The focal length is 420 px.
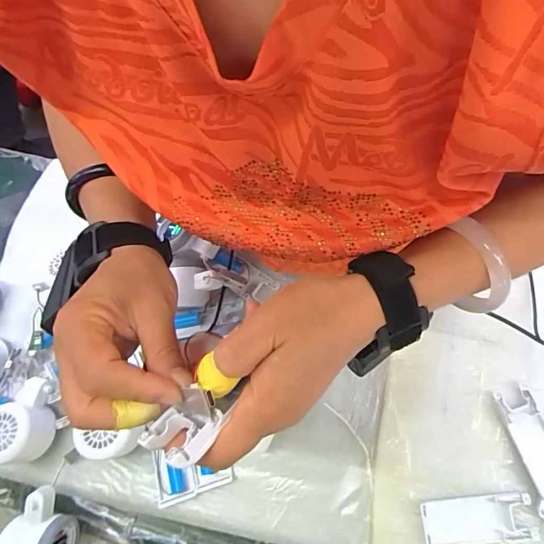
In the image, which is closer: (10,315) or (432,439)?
(432,439)

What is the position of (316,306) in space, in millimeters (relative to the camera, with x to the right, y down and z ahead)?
(25, 18, 224)

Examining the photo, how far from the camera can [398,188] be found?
21.9 cm

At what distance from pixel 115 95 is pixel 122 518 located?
0.44m

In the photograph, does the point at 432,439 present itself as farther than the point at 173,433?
Yes

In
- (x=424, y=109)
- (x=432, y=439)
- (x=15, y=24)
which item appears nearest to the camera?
(x=424, y=109)

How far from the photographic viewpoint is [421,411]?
45.1 cm

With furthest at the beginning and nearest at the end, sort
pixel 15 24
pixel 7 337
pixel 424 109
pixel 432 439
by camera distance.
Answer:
pixel 7 337
pixel 432 439
pixel 15 24
pixel 424 109

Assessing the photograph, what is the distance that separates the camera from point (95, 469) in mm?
490

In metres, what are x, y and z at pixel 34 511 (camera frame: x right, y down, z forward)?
(-0.224, 0.227, 0.443)

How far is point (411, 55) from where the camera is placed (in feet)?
0.52

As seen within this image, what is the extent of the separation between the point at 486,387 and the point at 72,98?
1.511 ft

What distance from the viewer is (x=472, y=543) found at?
403 mm

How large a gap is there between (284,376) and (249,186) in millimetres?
114

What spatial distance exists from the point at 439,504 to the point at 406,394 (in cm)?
10.5

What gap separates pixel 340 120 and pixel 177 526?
45.6 cm

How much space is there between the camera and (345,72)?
163 millimetres

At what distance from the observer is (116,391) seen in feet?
0.74

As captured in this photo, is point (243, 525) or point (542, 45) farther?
point (243, 525)

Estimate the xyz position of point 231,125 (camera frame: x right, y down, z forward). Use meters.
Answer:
(-0.021, -0.080, 0.225)

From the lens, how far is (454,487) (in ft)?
1.38

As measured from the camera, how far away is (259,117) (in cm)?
22.6

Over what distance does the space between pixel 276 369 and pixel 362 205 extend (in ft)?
0.34
